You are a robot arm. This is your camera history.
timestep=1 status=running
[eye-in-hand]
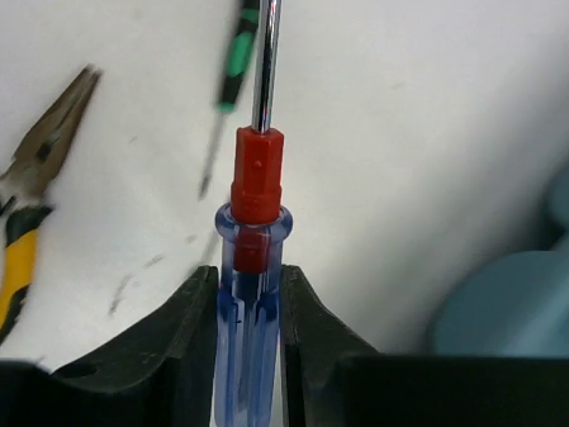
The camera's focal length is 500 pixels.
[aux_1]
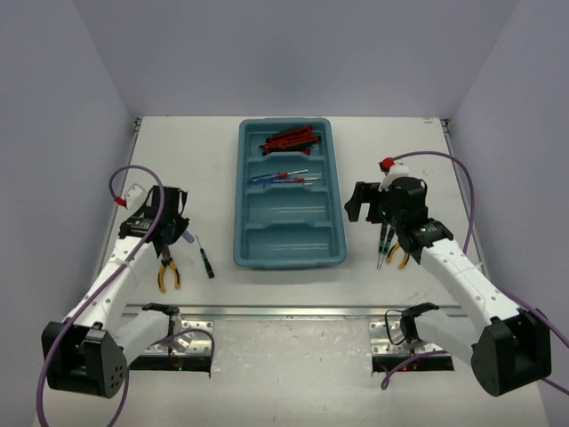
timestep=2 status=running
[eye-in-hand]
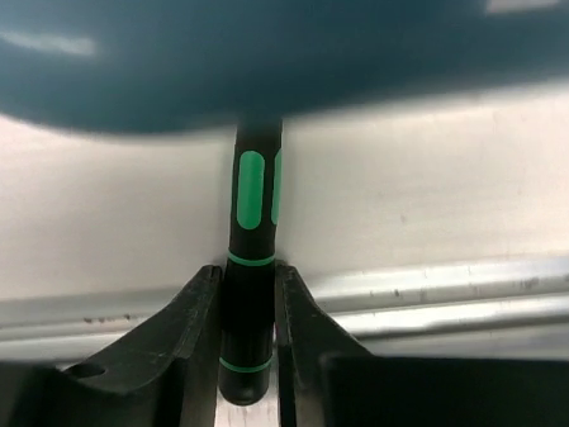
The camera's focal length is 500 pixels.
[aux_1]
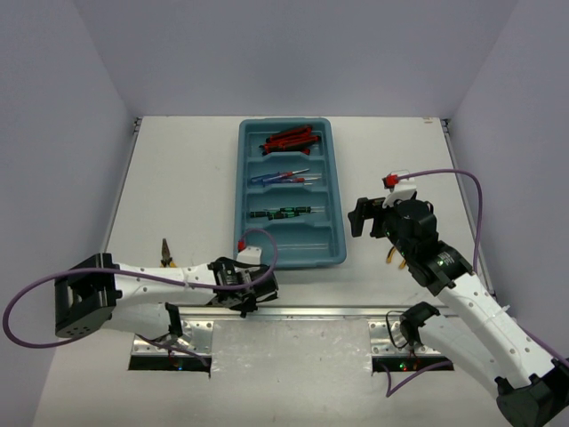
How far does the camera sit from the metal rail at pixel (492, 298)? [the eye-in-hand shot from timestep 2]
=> about 16.8 cm
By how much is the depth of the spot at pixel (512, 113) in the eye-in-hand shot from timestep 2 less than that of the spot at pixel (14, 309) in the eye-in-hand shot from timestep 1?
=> 9.6 cm
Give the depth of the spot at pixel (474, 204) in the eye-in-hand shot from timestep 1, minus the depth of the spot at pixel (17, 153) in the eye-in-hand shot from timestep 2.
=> 20.2 cm
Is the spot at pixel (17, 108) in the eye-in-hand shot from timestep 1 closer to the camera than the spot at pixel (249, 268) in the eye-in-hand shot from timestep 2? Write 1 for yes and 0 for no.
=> 0
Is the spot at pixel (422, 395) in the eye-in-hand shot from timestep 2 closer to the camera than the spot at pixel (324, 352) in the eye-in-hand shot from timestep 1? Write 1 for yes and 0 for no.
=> 1
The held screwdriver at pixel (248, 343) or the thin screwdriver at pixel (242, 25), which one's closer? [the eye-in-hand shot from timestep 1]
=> the held screwdriver
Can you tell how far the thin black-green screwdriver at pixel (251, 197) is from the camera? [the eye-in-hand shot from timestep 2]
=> about 12.8 cm
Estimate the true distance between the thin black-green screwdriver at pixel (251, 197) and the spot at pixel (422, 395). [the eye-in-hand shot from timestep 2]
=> about 9.8 cm
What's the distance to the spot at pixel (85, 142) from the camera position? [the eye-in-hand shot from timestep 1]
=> about 23.9 cm
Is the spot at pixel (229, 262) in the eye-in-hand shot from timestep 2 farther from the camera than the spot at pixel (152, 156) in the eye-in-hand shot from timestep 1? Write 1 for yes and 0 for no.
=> 0
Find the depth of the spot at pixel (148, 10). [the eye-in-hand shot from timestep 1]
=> about 24.0 cm
